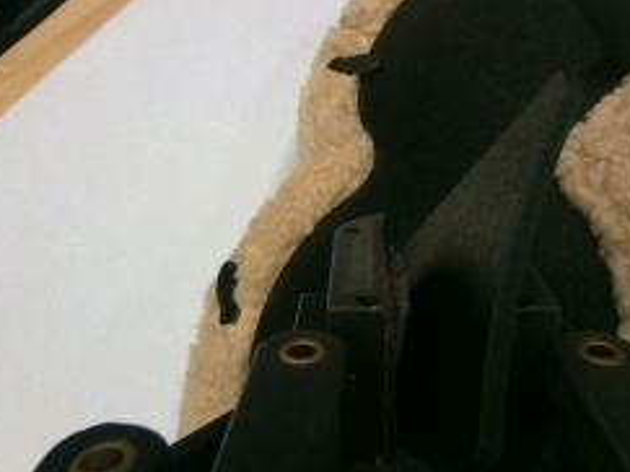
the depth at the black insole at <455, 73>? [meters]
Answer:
0.154 m.
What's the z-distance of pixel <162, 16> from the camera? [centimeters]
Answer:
31.1 cm.
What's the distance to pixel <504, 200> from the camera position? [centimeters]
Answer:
6.9 cm.
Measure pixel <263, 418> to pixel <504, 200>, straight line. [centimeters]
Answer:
3.9 cm.
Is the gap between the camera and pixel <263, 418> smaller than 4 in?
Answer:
Yes.
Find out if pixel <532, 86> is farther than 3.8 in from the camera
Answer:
Yes.
